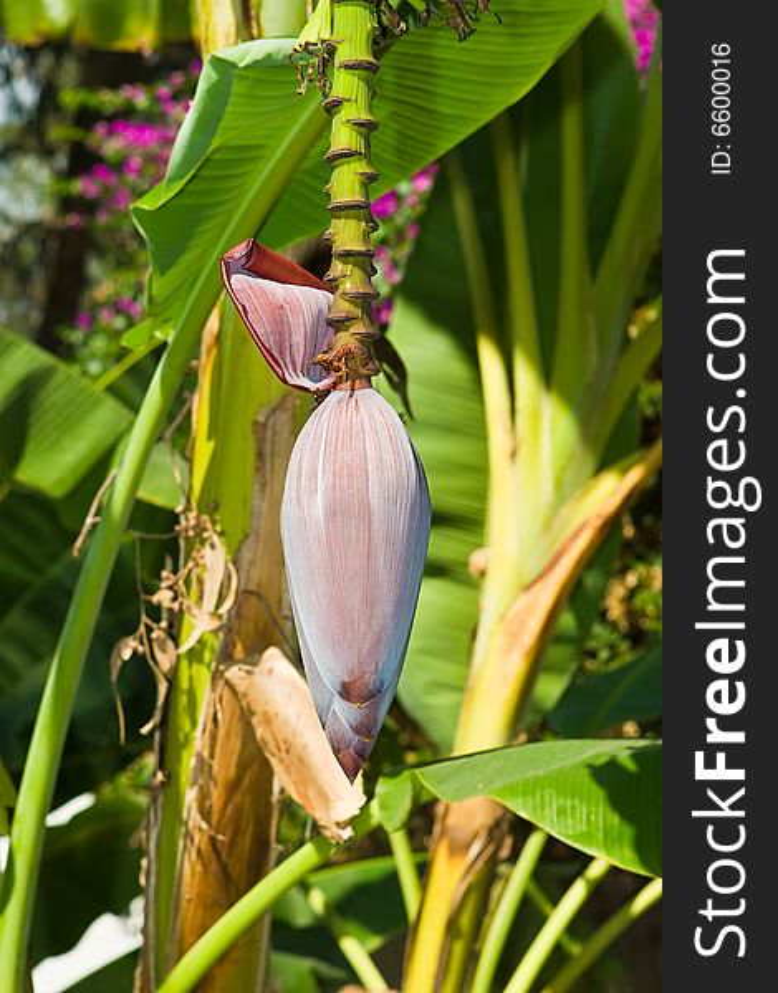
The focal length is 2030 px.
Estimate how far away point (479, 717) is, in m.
1.743
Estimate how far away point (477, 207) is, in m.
2.048
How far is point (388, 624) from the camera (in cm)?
82.5
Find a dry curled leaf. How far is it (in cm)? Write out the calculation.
Location: (297, 742)
Edges: (254, 666), (348, 836)
Apparent size = √((348 - 254)² + (836 - 666)²) = 194 px
True size ≈ 13.5 cm
Distance = focal length × true size / apparent size = 2030 × 13.5 / 194 = 141.3 cm
